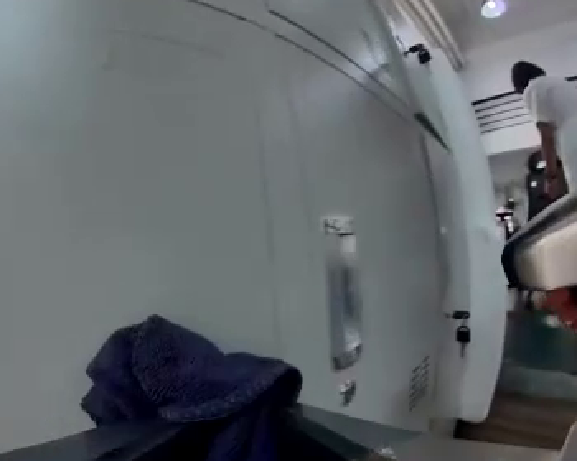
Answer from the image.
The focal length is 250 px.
the grey locker door at pixel (27,193) vs the handle at pixel (345,290), which is further away
the handle
Tell me if point (361,129) is beyond 200 millimeters from the camera. Yes or no?
yes
Work out how far point (282,333) is from the camera's viewpoint.
133 millimeters
Depth ordering question: point (408,203) in front of the dark blue cloth at pixel (192,374) relative to the camera? Yes or no?
no
For this photo, is point (426,150) or point (33,293) closer to the camera?
point (33,293)
How far would I have to move to get from the dark blue cloth at pixel (192,374) to point (426,150) in a straight line?
449 millimeters
